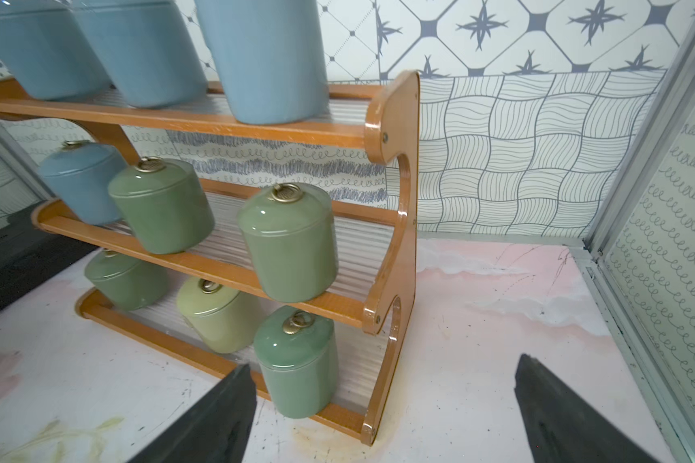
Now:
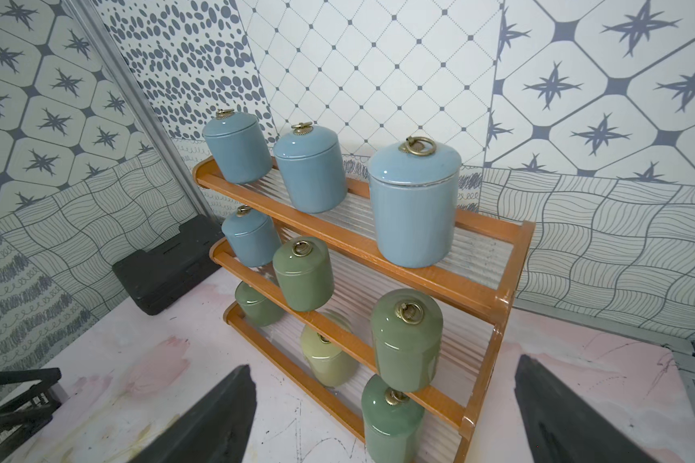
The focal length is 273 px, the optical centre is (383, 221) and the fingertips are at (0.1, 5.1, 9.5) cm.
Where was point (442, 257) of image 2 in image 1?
[314, 114]
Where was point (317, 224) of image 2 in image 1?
[161, 114]
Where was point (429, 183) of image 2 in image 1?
out of view
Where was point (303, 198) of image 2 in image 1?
[134, 80]
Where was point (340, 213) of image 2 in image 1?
[199, 109]
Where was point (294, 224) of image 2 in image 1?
[127, 118]
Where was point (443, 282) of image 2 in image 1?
[309, 127]
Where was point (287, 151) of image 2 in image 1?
[90, 1]
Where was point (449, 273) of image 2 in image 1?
[322, 123]
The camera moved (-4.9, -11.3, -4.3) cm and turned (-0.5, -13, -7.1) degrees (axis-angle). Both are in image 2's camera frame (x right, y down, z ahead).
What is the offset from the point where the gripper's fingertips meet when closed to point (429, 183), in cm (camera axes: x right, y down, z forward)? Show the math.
Same point in image 1: out of view, so can't triangulate
Depth by eye: about 20.4 cm
Right of the camera: about 3.5 cm
Down from the camera: about -2.6 cm
Offset = (right, down, depth) - fingertips = (3.5, -2.6, 20.4) - (0.1, 5.1, 9.5) = (3.4, -7.7, 10.9) cm
Between the fingers? no
